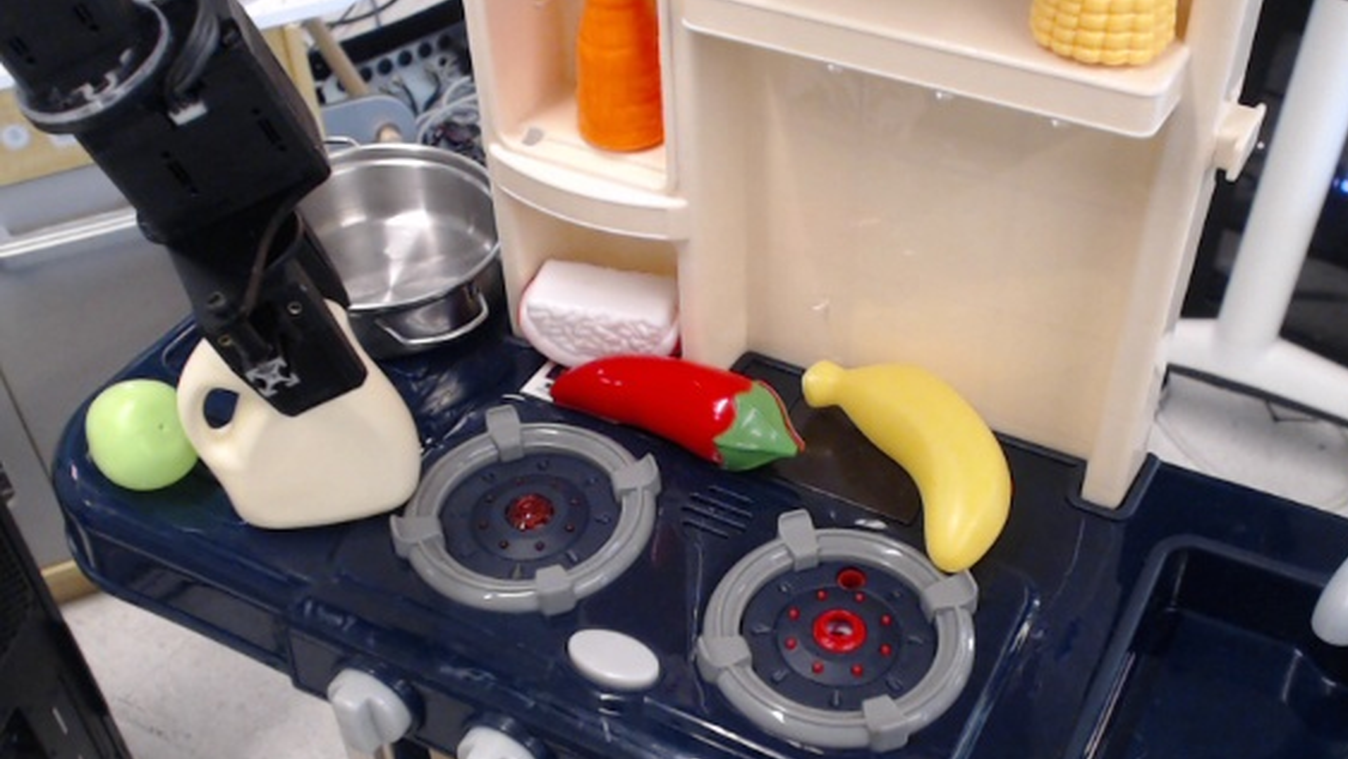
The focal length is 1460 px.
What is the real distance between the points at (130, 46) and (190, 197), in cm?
4.1
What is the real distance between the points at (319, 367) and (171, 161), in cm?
7.1
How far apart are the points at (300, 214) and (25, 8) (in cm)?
10.8
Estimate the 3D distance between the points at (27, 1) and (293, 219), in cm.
10.4
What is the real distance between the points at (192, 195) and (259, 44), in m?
0.04
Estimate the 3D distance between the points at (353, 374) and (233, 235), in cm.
5.4
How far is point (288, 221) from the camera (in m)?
0.42
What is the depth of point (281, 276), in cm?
37.7
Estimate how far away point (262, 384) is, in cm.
37.2
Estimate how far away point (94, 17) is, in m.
0.33
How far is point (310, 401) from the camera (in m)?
0.42
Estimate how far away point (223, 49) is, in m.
0.34
